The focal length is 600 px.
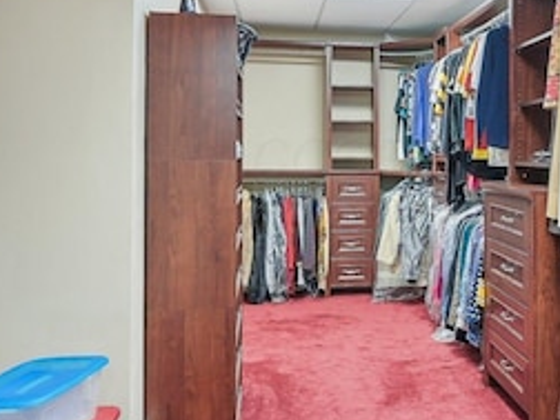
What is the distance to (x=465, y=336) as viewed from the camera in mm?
3684

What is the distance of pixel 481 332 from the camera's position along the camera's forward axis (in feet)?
10.8

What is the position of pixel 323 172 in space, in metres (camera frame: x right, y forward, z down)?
(0.39, 5.08, -0.33)

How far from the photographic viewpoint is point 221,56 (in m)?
2.40

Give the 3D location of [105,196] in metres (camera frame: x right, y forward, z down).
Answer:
(-0.59, 2.30, -0.06)

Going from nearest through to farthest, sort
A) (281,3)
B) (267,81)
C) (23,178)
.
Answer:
(23,178)
(281,3)
(267,81)

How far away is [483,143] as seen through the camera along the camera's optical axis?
3028 mm

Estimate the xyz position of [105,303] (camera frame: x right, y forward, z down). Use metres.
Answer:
(-0.59, 2.33, 0.32)

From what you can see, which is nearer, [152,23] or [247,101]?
[152,23]

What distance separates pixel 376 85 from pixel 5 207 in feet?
11.4

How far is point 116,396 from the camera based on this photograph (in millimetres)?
2354

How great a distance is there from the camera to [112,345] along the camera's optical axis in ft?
7.69

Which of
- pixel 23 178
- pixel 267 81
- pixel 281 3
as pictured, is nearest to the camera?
pixel 23 178

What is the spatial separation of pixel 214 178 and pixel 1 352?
0.92 metres

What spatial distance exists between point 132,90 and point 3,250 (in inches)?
27.6

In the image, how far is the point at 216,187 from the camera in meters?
2.45

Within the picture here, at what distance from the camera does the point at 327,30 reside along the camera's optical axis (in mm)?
5280

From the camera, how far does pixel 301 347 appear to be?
151 inches

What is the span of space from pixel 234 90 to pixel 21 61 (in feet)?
2.38

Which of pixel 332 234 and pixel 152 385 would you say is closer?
pixel 152 385

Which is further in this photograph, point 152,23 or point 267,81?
point 267,81

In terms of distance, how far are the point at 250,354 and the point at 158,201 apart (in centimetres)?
160

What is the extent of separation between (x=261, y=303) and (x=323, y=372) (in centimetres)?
164
